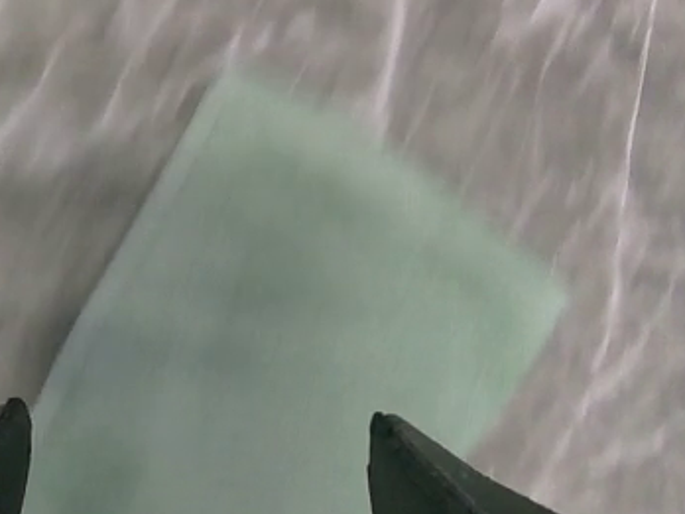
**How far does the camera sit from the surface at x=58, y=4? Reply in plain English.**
Close to 20.9 cm.

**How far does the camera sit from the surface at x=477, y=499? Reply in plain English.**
Close to 10.0 cm.

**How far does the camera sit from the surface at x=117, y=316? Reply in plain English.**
Close to 22.7 cm.

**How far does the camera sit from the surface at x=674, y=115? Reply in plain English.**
Close to 32.4 cm.

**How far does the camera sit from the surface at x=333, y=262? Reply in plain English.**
Close to 26.1 cm.

